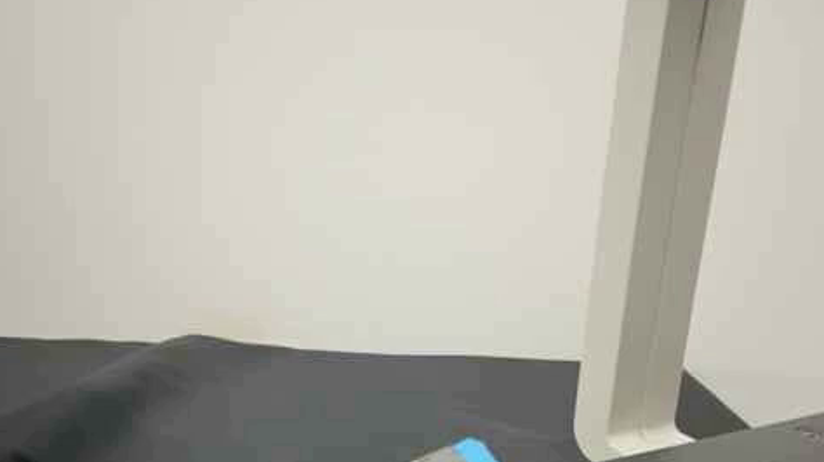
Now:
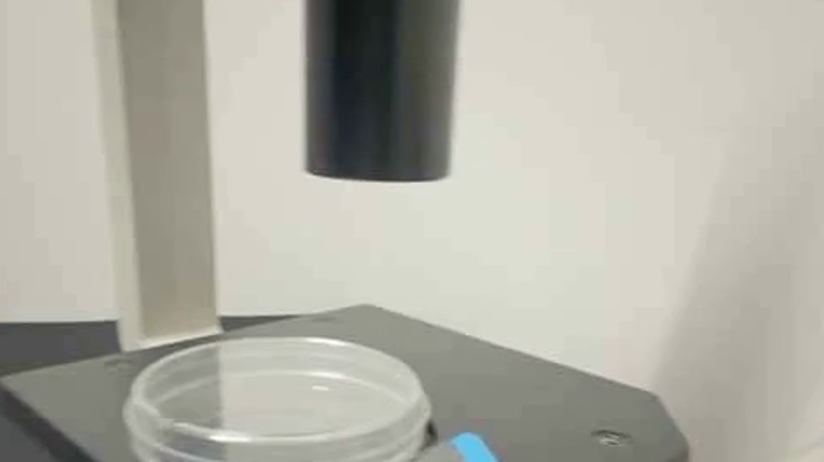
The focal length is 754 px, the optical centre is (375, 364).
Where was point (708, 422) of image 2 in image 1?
out of view
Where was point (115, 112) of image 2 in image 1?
[619, 207]
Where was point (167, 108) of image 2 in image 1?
[669, 204]
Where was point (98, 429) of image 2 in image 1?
out of view
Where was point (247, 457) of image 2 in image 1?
out of view
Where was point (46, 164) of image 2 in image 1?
[393, 210]
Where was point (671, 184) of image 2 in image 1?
out of view
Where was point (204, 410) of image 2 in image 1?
out of view
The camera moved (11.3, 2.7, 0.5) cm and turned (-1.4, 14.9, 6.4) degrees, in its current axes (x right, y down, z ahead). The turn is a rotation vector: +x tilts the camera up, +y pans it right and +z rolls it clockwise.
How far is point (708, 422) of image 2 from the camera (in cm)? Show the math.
Match in image 1: out of view, so can't triangulate
Depth by eye ≈ 46.9 cm
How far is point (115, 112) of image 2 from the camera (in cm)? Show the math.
Match in image 1: (619, 207)
Lens distortion: small
Corrected for the turn = (619, 207) rotated by (1.4, -14.9, -6.4) degrees = (397, 181)
Shift in x = 397 − 115 = 282 px
Pixels from centre = 397 − 375 = 22 px
Depth = (focal length × move right − pixels from centre × move ahead) ÷ shift = (754 × 11.3 − 22 × 0.5) ÷ 282 = (8520.2 − 11) ÷ 282 = 8509.2 ÷ 282 = 30.2 cm
